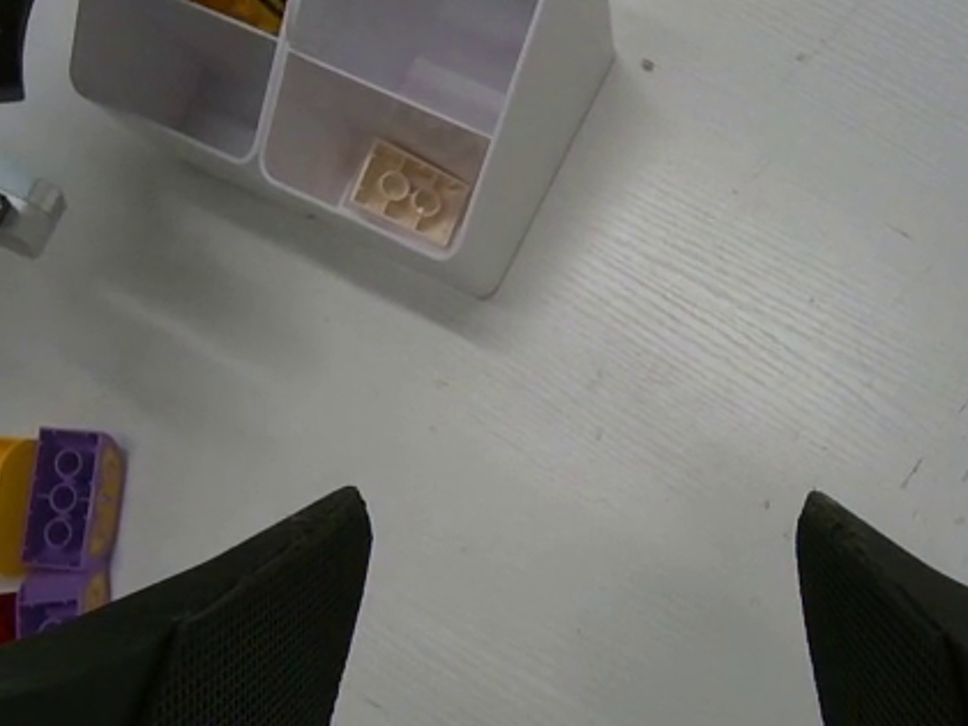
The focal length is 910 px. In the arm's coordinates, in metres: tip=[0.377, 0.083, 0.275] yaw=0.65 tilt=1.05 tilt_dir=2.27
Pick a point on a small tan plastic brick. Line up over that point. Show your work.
Small tan plastic brick: pixel (411, 192)
Where the gripper would land: (652, 540)
Error right in the image ≈ -0.110 m
Error up in the image ≈ 0.158 m
Image right, in the arm's axes = (cos(yaw), sin(yaw)) = (cos(0.65), sin(0.65)) = (0.796, 0.605)
Image up, in the arm's axes = (-sin(yaw), cos(yaw)) = (-0.605, 0.796)
Move = error right × image right + error up × image up = -0.110 × (0.796, 0.605) + 0.158 × (-0.605, 0.796) = (-0.183, 0.059) m
Goal = tip + move = (0.377, 0.083) + (-0.183, 0.059) = (0.194, 0.142) m
Distance to move = √((-0.183)² + 0.059²) = 0.192 m
Lined up already (within 0.02 m)? 0.192 ≥ 0.02, so no
